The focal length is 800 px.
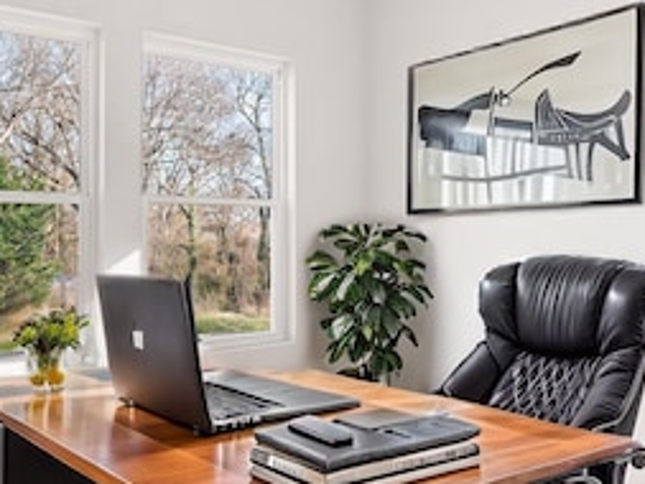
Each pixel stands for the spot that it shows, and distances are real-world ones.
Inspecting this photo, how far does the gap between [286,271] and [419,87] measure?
45.6 inches

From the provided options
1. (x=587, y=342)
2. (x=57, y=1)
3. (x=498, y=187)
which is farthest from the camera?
(x=498, y=187)

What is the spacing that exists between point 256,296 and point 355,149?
992 mm

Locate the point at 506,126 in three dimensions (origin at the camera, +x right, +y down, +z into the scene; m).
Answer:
(0.82, -0.53, 3.77)

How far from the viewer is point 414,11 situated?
4209mm

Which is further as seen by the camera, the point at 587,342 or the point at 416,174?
the point at 416,174

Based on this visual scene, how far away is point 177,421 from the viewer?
173 centimetres

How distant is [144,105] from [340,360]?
5.35 feet

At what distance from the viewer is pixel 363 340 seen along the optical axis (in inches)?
156

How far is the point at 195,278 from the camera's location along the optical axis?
3809 mm

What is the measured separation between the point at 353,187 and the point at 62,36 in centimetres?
177

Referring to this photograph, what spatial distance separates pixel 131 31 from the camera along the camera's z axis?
345cm

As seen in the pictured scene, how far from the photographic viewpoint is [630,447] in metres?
1.73

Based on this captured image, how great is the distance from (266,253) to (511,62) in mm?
1491

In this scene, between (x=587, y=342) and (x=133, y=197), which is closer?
(x=587, y=342)

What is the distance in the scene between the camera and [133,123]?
137 inches

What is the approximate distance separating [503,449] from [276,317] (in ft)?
8.51

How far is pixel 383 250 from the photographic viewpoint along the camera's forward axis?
4006 mm

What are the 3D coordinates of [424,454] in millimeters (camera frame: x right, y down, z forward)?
(171, 368, 1420)

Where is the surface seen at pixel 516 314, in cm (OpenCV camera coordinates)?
(61, 23, 266)

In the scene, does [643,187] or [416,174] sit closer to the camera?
[643,187]

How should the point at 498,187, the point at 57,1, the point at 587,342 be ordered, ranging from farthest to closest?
the point at 498,187 → the point at 57,1 → the point at 587,342

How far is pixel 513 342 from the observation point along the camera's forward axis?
2.67m
